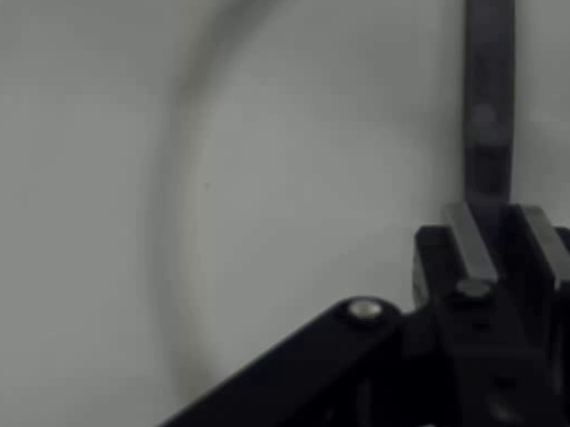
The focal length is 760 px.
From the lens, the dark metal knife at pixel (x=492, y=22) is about 17.1 cm away.
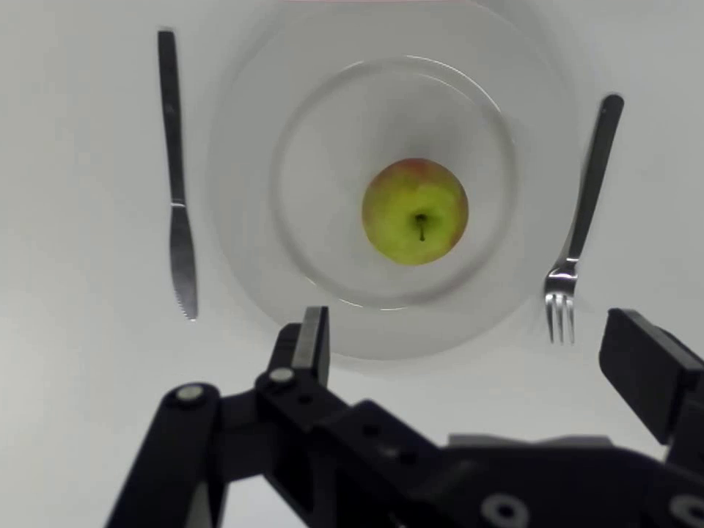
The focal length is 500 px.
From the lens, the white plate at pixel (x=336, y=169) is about 35.7 cm away.
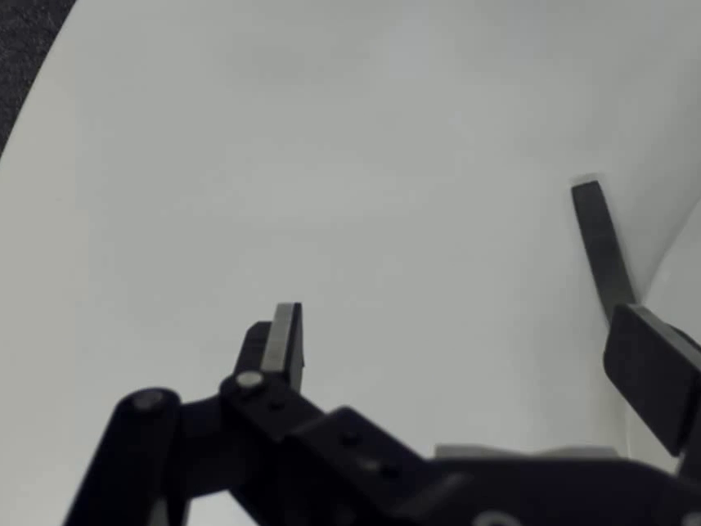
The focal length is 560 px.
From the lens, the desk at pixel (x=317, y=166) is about 23.8 cm away.
